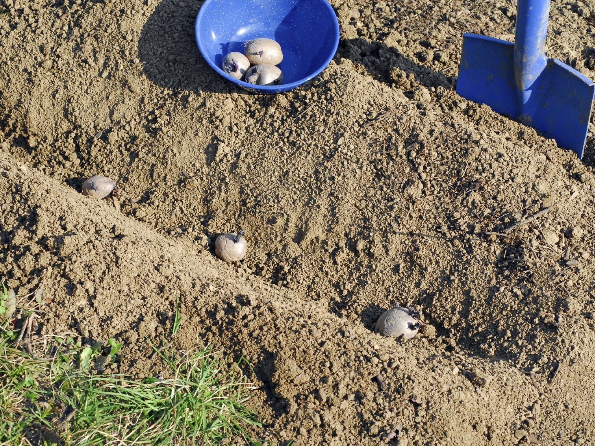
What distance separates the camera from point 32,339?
2.95 metres

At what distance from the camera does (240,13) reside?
165 inches

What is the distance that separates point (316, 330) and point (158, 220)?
135cm

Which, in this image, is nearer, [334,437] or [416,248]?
[334,437]

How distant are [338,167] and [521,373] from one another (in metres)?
1.55

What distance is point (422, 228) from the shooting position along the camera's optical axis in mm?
3445

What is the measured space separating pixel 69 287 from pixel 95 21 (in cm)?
203

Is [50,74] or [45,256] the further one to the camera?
[50,74]

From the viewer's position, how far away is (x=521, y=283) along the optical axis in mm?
3210

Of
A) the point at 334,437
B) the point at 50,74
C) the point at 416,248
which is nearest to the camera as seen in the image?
the point at 334,437

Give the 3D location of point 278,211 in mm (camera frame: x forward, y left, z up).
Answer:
(3591, 118, 70)

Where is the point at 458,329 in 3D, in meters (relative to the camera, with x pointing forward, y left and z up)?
(3.28, -0.90, -0.60)

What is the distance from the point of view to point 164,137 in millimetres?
3834

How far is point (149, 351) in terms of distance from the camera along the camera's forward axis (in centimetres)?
294

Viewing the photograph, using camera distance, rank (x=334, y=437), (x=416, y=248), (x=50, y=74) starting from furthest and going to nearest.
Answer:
(x=50, y=74) → (x=416, y=248) → (x=334, y=437)

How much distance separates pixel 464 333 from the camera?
3258mm

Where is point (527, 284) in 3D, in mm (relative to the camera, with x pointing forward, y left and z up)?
(3196, -1258, -336)

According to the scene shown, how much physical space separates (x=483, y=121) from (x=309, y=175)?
50.0 inches

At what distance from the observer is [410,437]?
269 centimetres

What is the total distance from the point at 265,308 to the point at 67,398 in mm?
1028

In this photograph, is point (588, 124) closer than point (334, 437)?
No

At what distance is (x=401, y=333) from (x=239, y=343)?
2.89 feet

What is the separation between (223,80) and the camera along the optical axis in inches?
153
